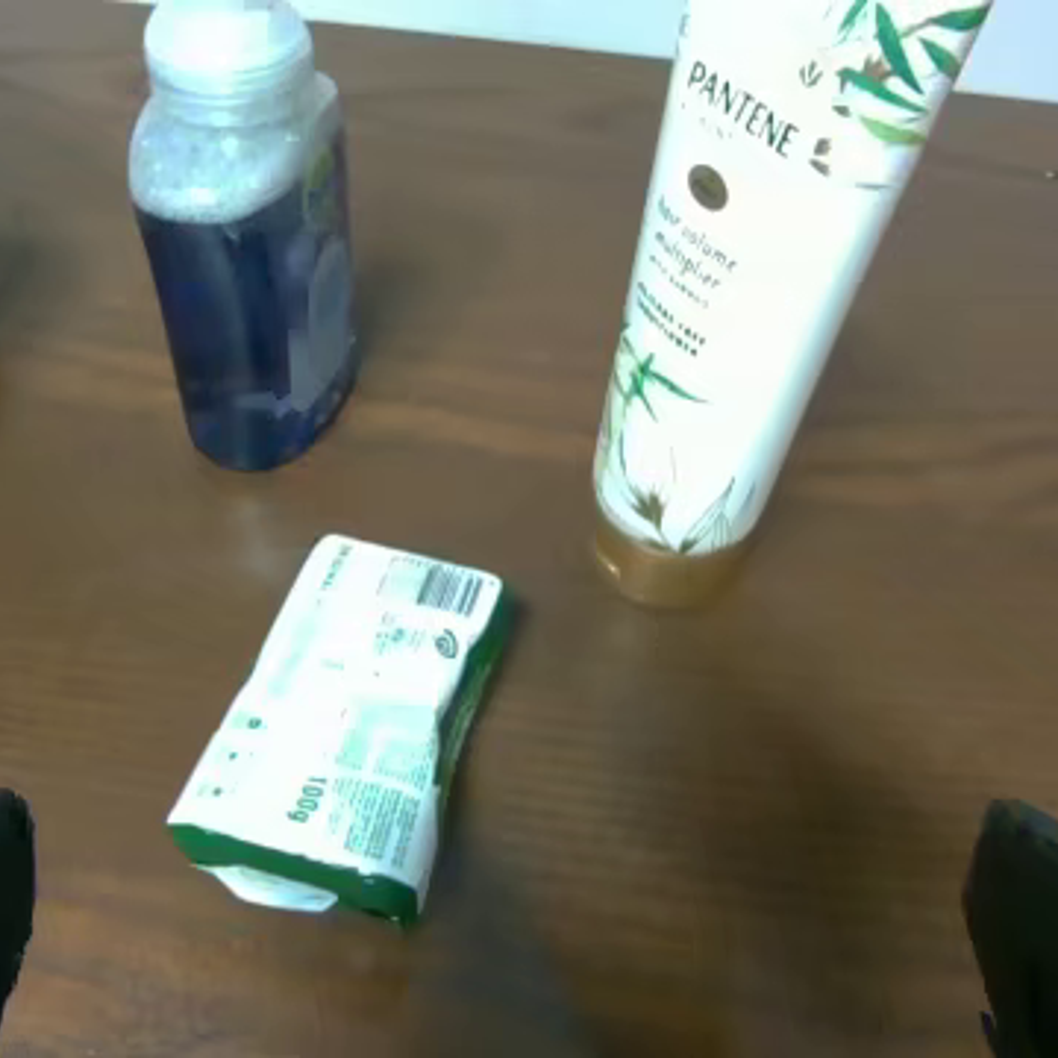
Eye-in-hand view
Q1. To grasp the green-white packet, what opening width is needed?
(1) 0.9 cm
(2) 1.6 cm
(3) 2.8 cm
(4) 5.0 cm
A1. (4)

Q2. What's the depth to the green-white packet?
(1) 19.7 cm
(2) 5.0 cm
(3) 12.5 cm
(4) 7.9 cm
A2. (1)

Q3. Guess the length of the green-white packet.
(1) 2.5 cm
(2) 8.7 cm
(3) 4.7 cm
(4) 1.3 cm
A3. (2)

